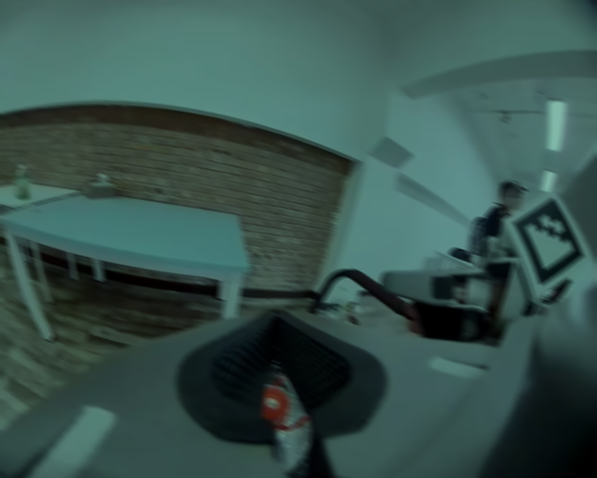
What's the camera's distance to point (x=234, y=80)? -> 79.6 cm
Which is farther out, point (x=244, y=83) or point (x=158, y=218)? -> Point (x=244, y=83)
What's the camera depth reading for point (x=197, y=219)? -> 87.1 cm
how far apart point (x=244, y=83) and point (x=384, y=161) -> 126.6 cm
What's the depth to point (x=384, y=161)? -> 137.7 cm
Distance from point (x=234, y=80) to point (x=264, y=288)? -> 165.8 cm
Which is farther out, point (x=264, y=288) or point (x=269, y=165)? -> Point (x=264, y=288)
